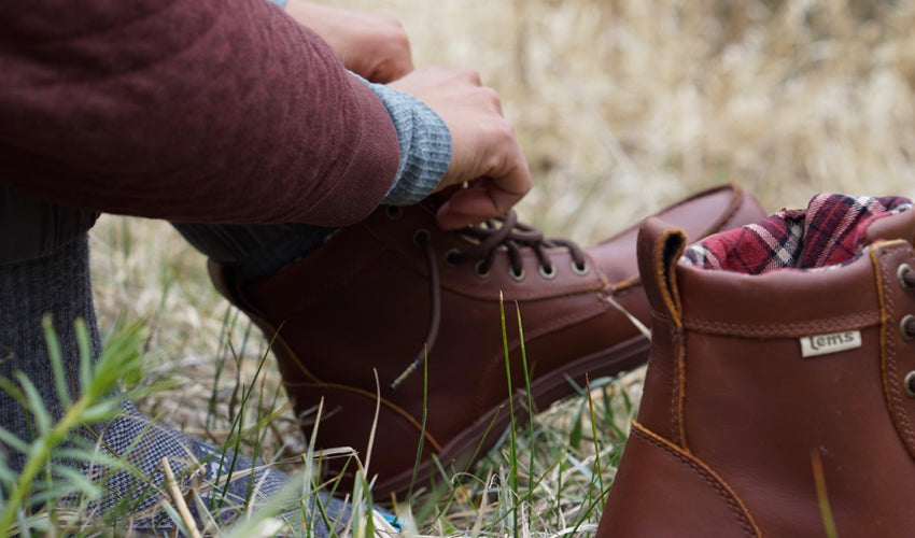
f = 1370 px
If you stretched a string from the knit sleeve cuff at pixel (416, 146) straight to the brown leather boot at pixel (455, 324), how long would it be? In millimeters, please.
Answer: 151 mm
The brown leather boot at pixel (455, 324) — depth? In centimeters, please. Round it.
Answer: 76 cm
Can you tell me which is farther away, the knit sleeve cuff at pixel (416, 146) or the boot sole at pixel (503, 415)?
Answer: the boot sole
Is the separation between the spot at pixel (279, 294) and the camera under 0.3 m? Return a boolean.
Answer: false
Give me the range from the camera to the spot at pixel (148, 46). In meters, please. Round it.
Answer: 0.52 m
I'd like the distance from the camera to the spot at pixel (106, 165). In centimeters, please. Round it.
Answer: 53 cm
